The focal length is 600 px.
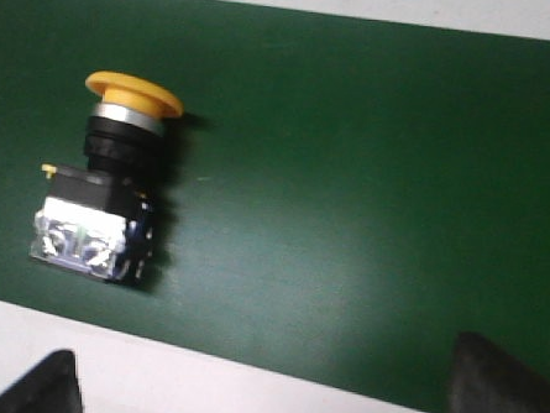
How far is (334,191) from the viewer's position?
24.1 cm

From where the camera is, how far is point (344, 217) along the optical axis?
23.8 centimetres

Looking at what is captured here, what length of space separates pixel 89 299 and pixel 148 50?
0.360 ft

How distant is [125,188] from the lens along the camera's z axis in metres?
0.229

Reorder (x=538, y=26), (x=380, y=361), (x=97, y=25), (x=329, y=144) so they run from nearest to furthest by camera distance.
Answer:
(x=380, y=361), (x=329, y=144), (x=97, y=25), (x=538, y=26)

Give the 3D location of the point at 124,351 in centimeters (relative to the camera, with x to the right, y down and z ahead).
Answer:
(-7.9, 7.6, 31.5)

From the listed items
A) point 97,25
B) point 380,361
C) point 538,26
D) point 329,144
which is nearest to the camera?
point 380,361

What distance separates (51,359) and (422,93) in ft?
0.607

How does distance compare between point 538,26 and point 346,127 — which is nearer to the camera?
point 346,127

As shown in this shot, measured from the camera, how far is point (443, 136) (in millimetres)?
240

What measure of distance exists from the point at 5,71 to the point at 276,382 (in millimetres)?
193

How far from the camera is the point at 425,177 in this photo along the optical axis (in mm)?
238

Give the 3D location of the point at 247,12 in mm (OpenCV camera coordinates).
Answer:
(-12, -83, 263)

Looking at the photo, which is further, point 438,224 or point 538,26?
point 538,26

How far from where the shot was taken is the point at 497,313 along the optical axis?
0.731 ft

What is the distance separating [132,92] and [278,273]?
8.9 cm

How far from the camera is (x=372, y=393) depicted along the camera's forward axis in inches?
8.77

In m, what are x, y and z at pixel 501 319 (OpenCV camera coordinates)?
(0.083, 0.041, 0.222)

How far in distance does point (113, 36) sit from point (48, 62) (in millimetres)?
31

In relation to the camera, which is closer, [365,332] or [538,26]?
[365,332]

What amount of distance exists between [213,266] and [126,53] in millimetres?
102

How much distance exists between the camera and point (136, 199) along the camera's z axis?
0.233 meters

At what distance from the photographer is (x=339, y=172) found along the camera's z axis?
24.3 centimetres
